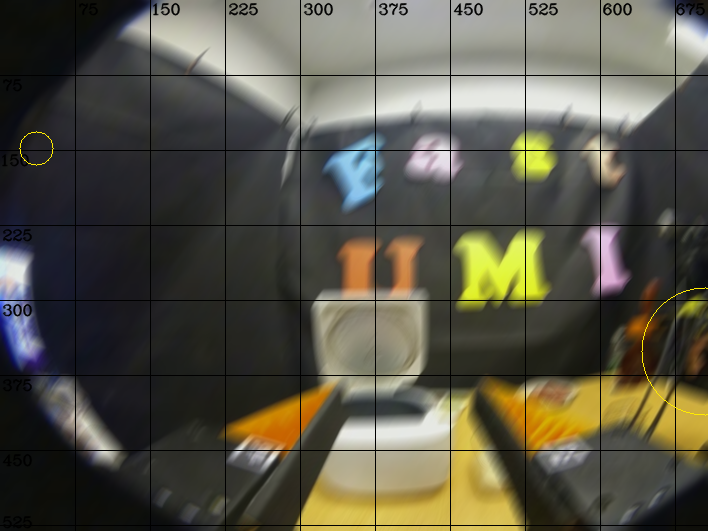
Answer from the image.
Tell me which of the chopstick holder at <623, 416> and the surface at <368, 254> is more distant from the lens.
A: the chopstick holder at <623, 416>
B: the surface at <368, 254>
B
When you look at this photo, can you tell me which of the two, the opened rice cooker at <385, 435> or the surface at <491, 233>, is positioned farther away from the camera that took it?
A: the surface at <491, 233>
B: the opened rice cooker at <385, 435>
A
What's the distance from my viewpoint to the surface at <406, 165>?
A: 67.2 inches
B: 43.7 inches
B
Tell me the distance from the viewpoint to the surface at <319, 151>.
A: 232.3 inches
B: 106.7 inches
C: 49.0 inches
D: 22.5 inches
C
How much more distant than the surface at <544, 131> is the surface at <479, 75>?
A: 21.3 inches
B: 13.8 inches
A
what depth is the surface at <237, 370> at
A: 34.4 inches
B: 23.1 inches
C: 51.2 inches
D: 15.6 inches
A
